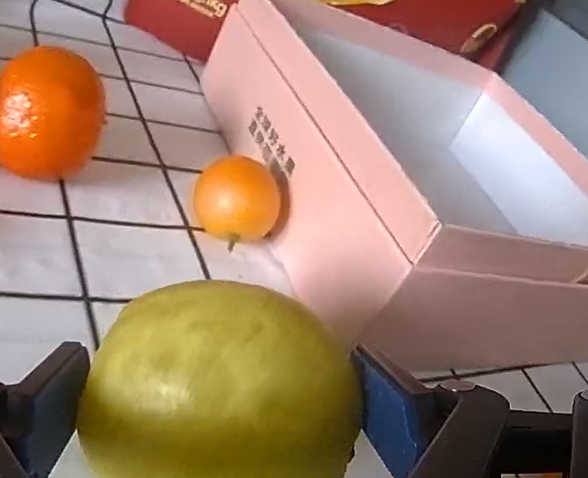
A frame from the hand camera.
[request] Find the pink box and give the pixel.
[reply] (392, 191)
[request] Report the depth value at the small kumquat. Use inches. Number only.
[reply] 9.3
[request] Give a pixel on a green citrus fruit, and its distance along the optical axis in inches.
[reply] (219, 403), 4.4 in
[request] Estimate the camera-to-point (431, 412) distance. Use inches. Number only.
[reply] 4.1
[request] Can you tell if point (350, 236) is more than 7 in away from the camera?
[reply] Yes
